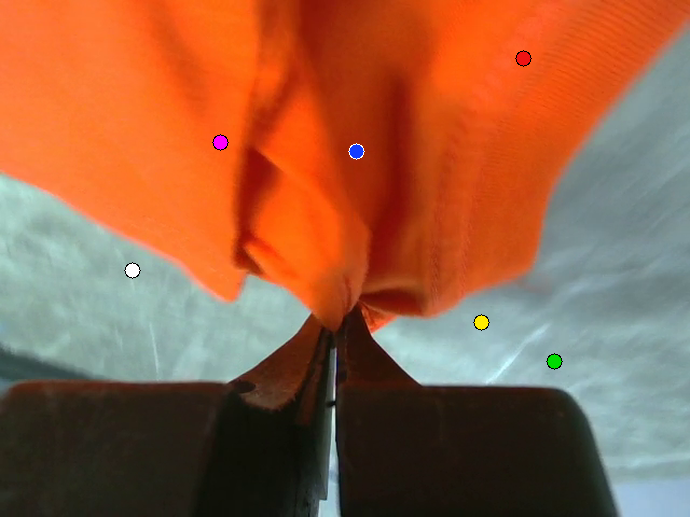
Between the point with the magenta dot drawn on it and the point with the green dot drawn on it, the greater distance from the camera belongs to the point with the green dot drawn on it.
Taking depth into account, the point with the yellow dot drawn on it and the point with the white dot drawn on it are 15.0 centimetres apart.
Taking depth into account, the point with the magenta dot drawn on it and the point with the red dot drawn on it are 7.4 centimetres apart.
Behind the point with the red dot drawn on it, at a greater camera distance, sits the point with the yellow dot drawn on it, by 8.0 centimetres.
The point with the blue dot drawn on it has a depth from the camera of 10.5 centimetres.
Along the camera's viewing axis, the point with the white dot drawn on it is 18.7 centimetres out.
